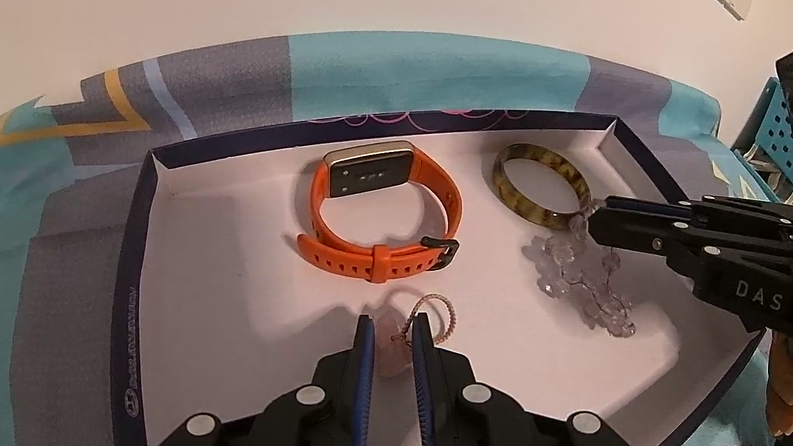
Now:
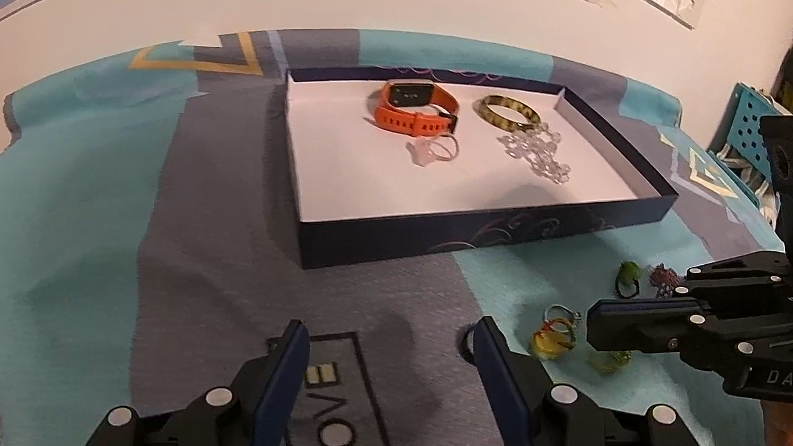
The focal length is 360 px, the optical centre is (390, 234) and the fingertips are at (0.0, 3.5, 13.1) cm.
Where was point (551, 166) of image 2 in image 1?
[609, 301]
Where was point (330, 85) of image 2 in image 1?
[231, 162]
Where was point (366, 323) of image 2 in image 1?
out of view
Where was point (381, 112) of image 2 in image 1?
[311, 247]
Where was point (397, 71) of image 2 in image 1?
[347, 124]
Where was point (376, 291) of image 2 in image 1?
out of view
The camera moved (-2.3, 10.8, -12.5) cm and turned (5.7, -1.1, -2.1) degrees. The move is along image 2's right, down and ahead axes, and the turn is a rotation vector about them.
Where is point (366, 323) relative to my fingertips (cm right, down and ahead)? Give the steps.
In image 1: out of view, so can't triangulate
Estimated depth ≈ 15.8 cm
Right of the camera = (x − centre x) × depth / focal length = (366 − 390) × 15.8 / 360 = -1.1 cm
Down from the camera = (y − centre y) × depth / focal length = (323 − 234) × 15.8 / 360 = 3.9 cm
From the fingertips = (right, down, depth) − fingertips = (-1.1, 3.9, 15.8) − (0.0, 3.5, 13.1) = (-1.1, 0.4, 2.7) cm
Between the fingers? no
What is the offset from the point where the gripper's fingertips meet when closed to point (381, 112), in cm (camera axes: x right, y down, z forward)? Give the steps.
In image 1: (311, 247)
Lens distortion: small
With the camera's turn undone = (311, 247) rotated by (-5.7, 1.1, 2.1) degrees = (317, 280)
Shift in y = 280 − 112 = 168 px
Pixels from centre = 280 − 234 = 46 px
Depth = (focal length × move down − pixels from centre × move ahead) / shift = (360 × 10.8 − 46 × (-12.5)) / 168 = (3888 − (-575)) / 168 = 4463 / 168 = 26.6 cm
Right of the camera ≈ -0.7 cm
Down from the camera ≈ -9.3 cm
From the fingertips = (right, down, depth) − fingertips = (-0.7, -9.3, 26.6) − (0.0, 3.5, 13.1) = (-0.7, -12.8, 13.5) cm
Between the fingers? no
